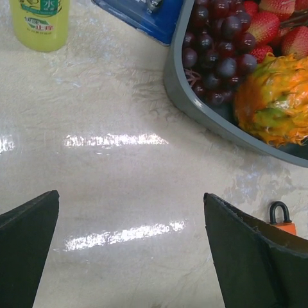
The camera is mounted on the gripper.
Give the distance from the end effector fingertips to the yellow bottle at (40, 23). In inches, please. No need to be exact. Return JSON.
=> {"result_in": 6}
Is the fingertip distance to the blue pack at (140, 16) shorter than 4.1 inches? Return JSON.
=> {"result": false}
